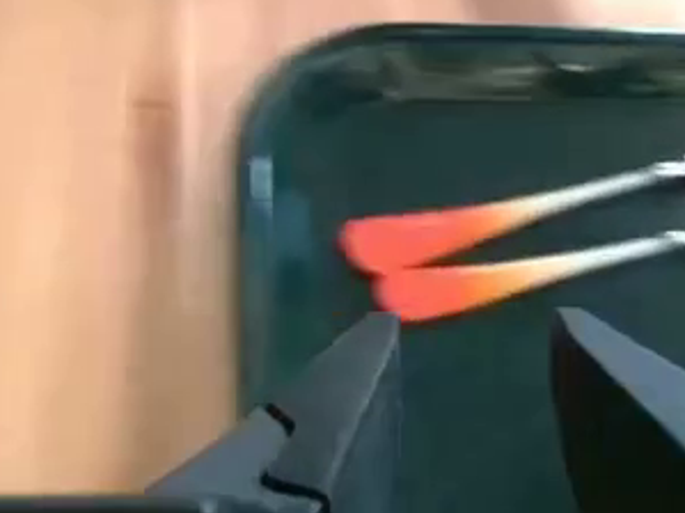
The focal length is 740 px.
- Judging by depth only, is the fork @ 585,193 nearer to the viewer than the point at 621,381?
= No.
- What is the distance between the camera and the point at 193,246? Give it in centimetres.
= 23.6
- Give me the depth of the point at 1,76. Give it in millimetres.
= 262
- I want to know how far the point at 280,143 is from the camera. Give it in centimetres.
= 25.2
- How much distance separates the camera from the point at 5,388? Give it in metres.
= 0.206
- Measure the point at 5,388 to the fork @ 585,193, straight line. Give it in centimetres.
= 19.1
